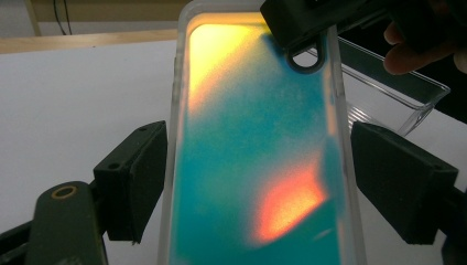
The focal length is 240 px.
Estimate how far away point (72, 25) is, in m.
1.036
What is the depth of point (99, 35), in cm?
41.2
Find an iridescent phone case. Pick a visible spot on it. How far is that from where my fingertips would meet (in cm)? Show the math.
Where the fingertips would meet: at (254, 136), depth ≈ 11.2 cm
Iridescent phone case: at (260, 208), depth ≈ 7.9 cm
Ahead = object depth − fingertip depth = 7.9 − 11.2 = -3.3 cm
Right of the fingertips ≈ -0.1 cm
Down from the fingertips ≈ 2.3 cm
Total distance = √(ahead² + right² + down²) = √((-3.3)² + (-0.1)² + 2.3²) = 4.0 cm
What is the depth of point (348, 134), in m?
0.087
